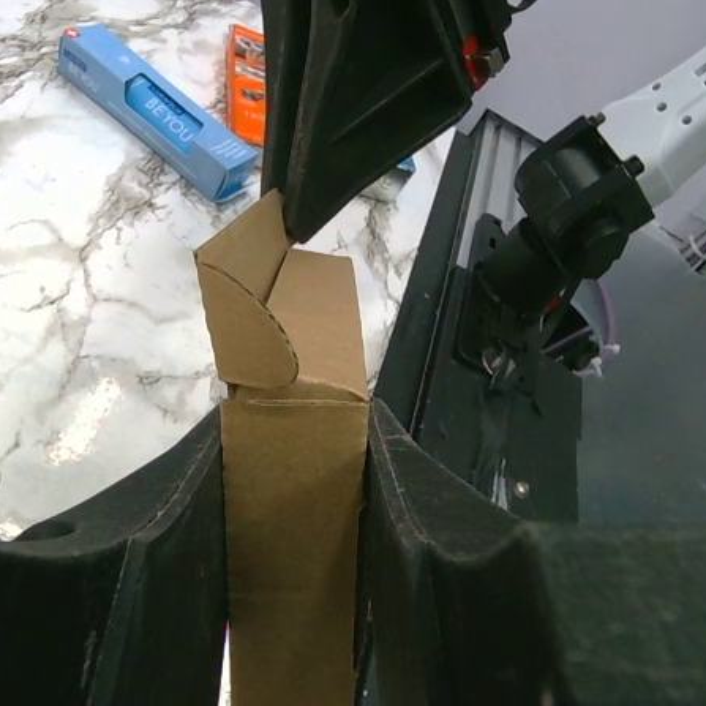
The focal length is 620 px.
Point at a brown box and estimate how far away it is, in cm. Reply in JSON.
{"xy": [248, 294], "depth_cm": 10.0}
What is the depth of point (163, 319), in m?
0.364
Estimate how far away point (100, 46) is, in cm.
44.0
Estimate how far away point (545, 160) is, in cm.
43.0
